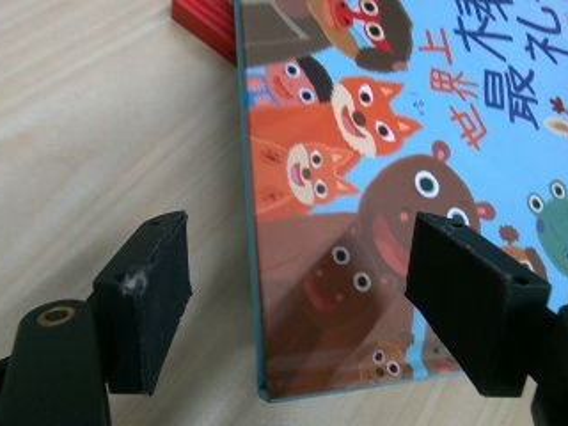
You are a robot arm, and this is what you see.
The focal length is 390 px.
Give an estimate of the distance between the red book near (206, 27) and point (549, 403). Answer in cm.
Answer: 15.2
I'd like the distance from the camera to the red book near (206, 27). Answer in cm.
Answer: 14.8
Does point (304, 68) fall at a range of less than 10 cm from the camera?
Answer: no
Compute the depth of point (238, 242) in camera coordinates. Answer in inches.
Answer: 5.5
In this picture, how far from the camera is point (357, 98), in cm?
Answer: 13.1
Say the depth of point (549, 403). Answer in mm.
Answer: 64
